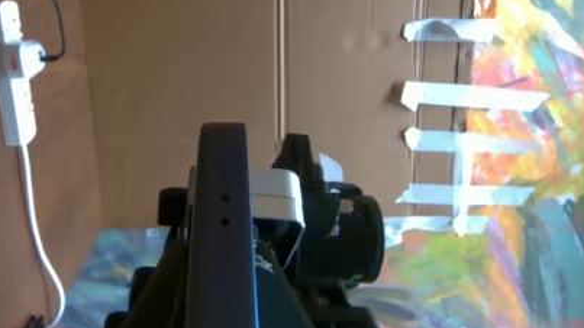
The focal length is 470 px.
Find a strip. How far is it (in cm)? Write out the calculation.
Pixel: (452, 95)
Edge pixels: (402, 95), (547, 97)
Span in pixels = √((547 − 402)² + (97 − 95)²) = 145 px
Physical span ≈ 32.9 cm
Depth = focal length × physical span / span in pixels = 470 × 32.9 / 145 = 106.6 cm
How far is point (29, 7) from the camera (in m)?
0.778
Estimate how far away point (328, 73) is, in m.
1.048
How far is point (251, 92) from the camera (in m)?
1.064
